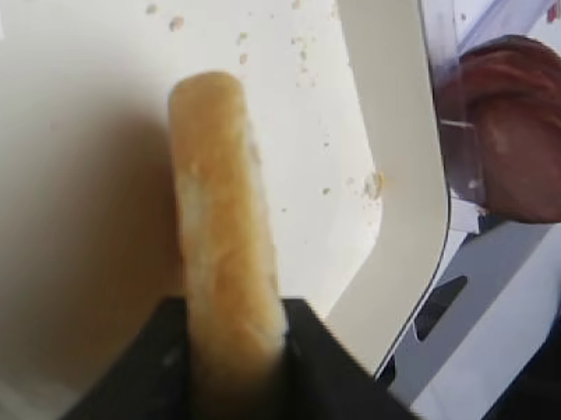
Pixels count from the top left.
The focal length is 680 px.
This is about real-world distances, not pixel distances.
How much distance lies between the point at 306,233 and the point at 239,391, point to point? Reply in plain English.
Just about 13.9cm.
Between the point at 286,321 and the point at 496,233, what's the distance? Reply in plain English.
35.1cm
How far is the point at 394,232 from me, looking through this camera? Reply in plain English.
I'd say 27.6cm.
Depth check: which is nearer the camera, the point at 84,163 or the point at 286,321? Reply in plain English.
The point at 286,321 sits closer.
